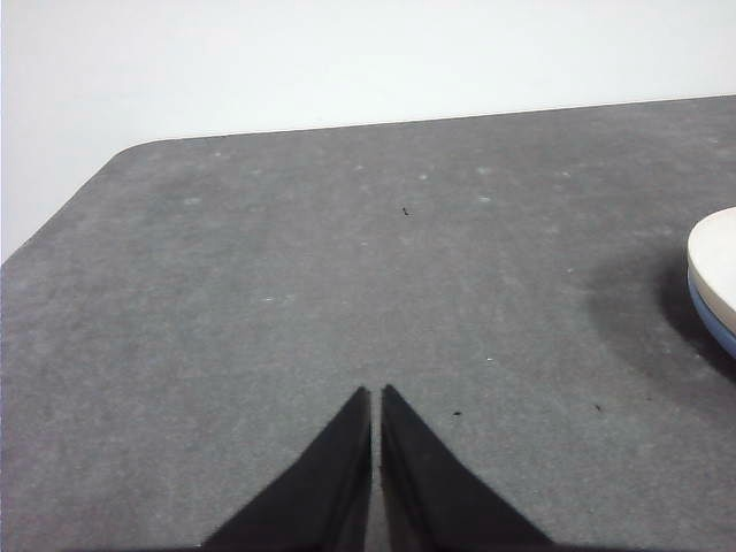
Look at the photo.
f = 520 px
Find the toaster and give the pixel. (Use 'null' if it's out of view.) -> null
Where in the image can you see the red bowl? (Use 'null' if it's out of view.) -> null
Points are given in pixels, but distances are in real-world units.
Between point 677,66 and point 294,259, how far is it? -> About 24.2 inches apart.
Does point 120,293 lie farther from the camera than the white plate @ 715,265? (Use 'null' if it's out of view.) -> yes
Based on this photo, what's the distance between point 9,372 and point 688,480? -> Close to 14.9 inches.
